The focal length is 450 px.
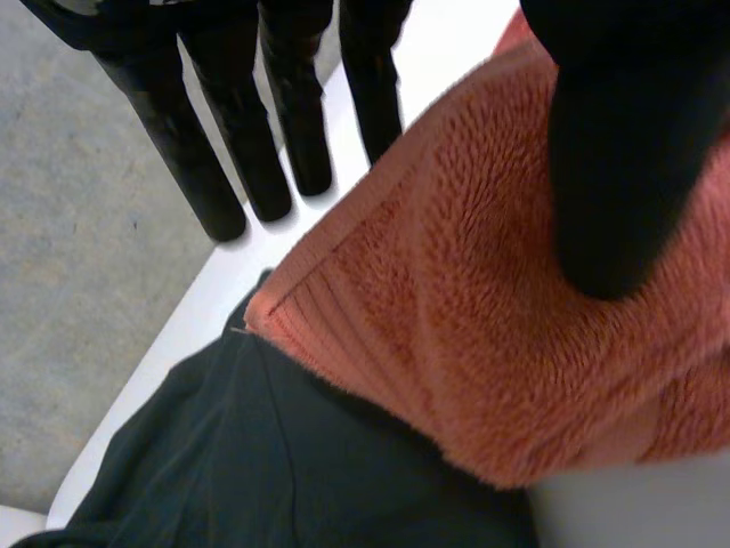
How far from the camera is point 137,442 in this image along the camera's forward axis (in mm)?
348

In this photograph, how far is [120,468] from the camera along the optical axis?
1.093ft

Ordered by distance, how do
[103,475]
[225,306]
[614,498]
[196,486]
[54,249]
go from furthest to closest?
[54,249]
[225,306]
[103,475]
[196,486]
[614,498]

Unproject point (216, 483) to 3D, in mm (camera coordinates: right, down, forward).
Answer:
(-77, 105, 227)

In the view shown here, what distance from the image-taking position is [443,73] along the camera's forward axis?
369 mm

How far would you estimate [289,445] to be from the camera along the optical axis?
208mm

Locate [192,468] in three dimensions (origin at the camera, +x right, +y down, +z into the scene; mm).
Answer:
(-100, 109, 255)

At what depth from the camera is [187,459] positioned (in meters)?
0.263

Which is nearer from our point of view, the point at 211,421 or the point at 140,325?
the point at 211,421

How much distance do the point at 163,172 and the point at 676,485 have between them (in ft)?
2.001

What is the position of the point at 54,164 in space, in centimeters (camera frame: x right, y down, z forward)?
(-36.5, -13.2, 51.9)

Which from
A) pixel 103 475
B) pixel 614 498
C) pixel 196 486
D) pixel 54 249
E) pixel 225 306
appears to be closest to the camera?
pixel 614 498

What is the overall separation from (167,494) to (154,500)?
0.011m

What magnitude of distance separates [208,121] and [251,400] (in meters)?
0.481

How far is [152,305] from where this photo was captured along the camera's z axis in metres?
0.594

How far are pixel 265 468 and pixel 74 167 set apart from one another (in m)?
0.492

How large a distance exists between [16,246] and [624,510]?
2.030 feet

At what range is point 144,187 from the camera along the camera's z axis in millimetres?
572

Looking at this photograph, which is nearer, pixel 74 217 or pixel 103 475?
pixel 103 475

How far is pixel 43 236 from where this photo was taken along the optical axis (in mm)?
522

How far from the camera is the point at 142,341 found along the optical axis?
23.32 inches

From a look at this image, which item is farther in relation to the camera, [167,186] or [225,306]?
[167,186]

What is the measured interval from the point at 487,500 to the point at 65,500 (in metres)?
0.571
